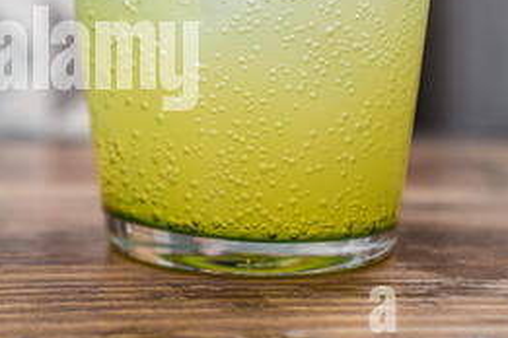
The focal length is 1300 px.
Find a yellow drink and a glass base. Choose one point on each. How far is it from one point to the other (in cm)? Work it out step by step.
Yellow drink: pixel (263, 65), depth ≈ 25.6 cm
Glass base: pixel (246, 251), depth ≈ 25.9 cm
Gap across the image ≈ 3.7 cm
Depth gap = 25.9 - 25.6 = 0.3 cm
Straight-line distance = √(gap across the image² + depth gap²) = √(3.7² + 0.3²) = 3.7 cm
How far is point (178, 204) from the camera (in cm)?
26.5
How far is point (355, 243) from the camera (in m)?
0.27
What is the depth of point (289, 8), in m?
0.26
